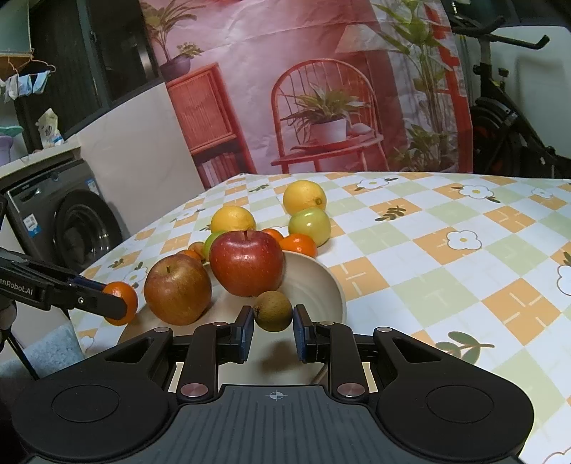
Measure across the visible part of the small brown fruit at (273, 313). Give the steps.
True size ≈ 2.3 cm
Endpoints: (273, 291), (273, 332)
Size in pixels = 332 - 291 = 41 px
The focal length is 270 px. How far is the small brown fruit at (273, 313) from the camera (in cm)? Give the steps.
Distance = focal length · true size / size in pixels = 270 · 2.3 / 41 = 15.1 cm
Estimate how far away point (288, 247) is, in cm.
26.6
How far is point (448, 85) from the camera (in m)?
0.82
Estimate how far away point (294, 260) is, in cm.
24.7
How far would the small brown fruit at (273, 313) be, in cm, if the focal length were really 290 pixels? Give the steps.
Distance = focal length · true size / size in pixels = 290 · 2.3 / 41 = 16.3 cm
